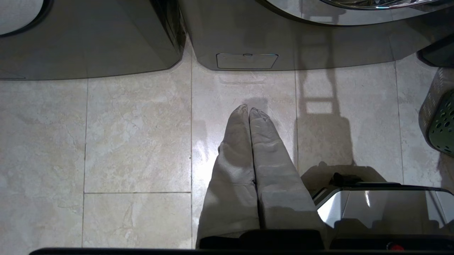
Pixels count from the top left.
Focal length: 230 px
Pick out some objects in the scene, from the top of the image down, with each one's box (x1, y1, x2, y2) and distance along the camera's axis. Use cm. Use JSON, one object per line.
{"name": "gray washing machine", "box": [180, 0, 454, 70], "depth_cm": 50.9}
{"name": "gray washing machine", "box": [0, 0, 186, 80], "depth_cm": 48.5}

